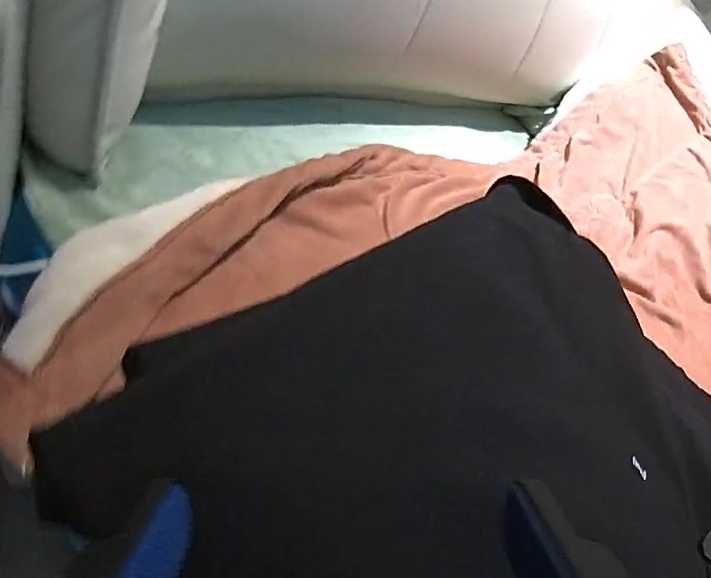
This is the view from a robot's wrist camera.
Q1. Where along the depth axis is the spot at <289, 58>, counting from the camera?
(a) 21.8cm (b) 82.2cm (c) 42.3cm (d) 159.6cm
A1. c

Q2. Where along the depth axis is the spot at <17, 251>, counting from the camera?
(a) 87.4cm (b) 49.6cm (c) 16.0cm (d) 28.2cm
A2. d

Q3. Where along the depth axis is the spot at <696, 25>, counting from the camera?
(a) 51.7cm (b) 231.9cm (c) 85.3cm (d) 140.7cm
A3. c

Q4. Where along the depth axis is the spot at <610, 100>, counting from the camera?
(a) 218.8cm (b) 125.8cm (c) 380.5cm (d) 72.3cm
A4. d

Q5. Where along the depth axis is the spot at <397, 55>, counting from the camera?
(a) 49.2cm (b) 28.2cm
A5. a

